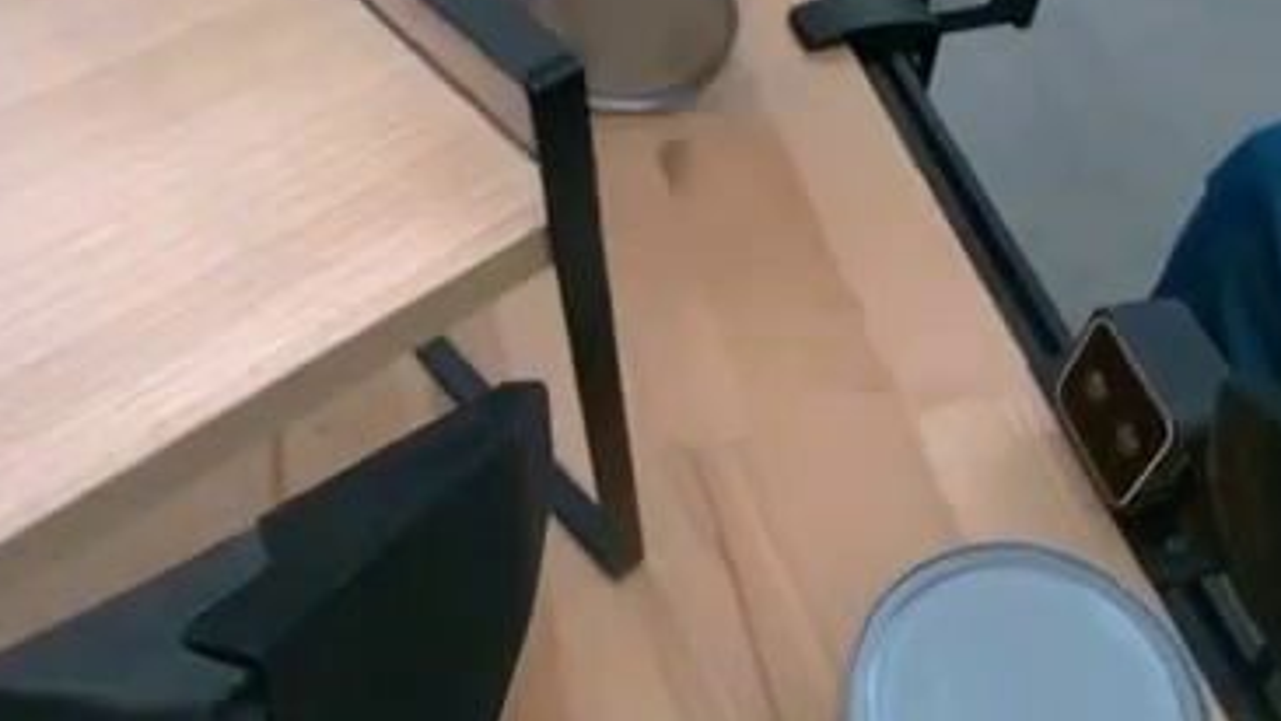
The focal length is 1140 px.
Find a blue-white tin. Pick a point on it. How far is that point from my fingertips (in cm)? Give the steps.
Where the fingertips would meet: at (867, 449), depth ≈ 11.0 cm
Blue-white tin: at (1027, 701), depth ≈ 26.8 cm
Forward = object depth - fingertip depth = 26.8 - 11.0 = 15.8 cm
Right of the fingertips ≈ 5.3 cm
Down from the fingertips ≈ 8.8 cm
Straight-line distance = sqrt(forward^2 + right^2 + down^2) = sqrt(15.8^2 + 5.3^2 + 8.8^2) = 18.8 cm
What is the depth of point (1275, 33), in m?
1.76
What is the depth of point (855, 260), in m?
0.40
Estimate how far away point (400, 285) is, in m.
0.20
